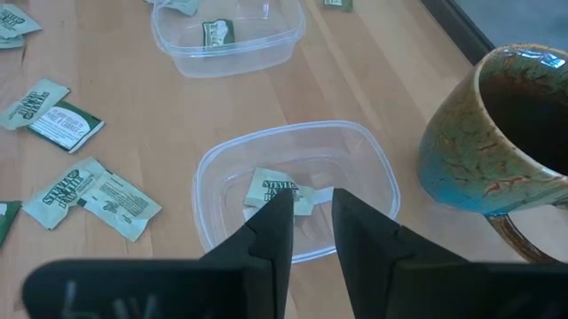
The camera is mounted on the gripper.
<question>Distance from the jaw tips to the small green-white packet located at (66, 125) along the approach axis in cm? Answer in a sentence.</question>
<answer>The remaining forward travel before the fingers are even with the small green-white packet located at (66, 125) is 16.3 centimeters.</answer>
<question>What's the camera depth reading for the green packet located at (217, 29) in cm? Answer in a sentence.</question>
<answer>In camera coordinates, the green packet located at (217, 29) has a depth of 32.7 centimeters.</answer>
<question>The gripper needs to line up with the green packet located at (217, 29); what side-to-side move does that take in cm? Answer in a sentence.</question>
<answer>The left-right offset of the green packet located at (217, 29) with respect to the end effector is 8.7 centimeters to the left.</answer>
<question>Lateral shift needed to align the end effector with the small green-white packet located at (66, 125) in cm? Answer in a sentence.</question>
<answer>I need to move sideways to line up with the small green-white packet located at (66, 125), and the move is 21.3 centimeters to the left.</answer>
